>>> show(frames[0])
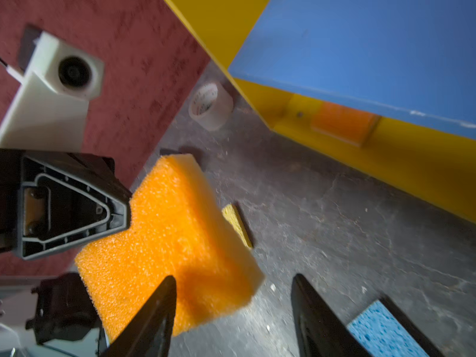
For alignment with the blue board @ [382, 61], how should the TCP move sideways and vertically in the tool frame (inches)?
4.1 to the right, 3.5 up
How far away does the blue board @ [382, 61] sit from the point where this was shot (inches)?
5.4
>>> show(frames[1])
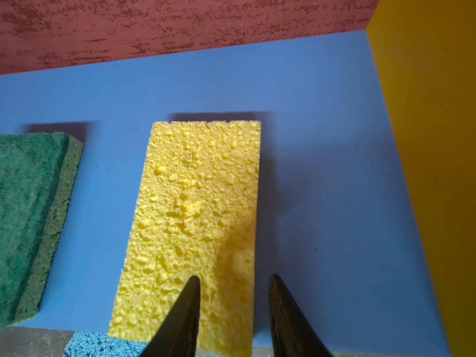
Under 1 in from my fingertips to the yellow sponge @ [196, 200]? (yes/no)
No.
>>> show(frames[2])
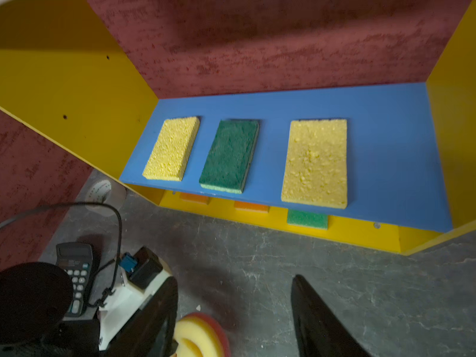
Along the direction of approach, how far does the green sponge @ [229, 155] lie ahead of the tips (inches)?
9.0
